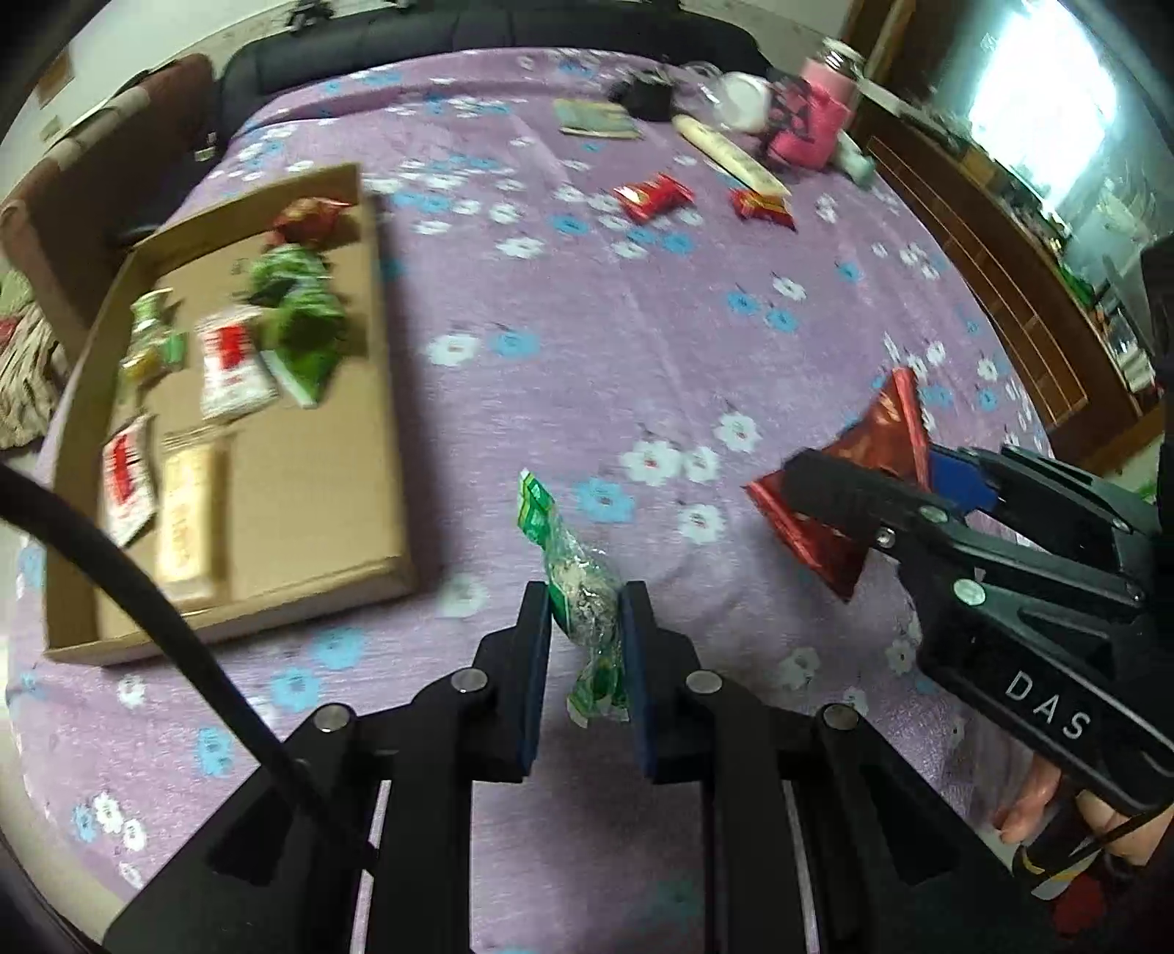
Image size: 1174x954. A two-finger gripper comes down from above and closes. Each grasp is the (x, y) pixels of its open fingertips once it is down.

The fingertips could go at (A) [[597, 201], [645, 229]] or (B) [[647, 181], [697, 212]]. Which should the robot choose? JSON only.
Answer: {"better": "B", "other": "slips"}

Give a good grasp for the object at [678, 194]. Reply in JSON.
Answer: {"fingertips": [[629, 182], [696, 218]]}

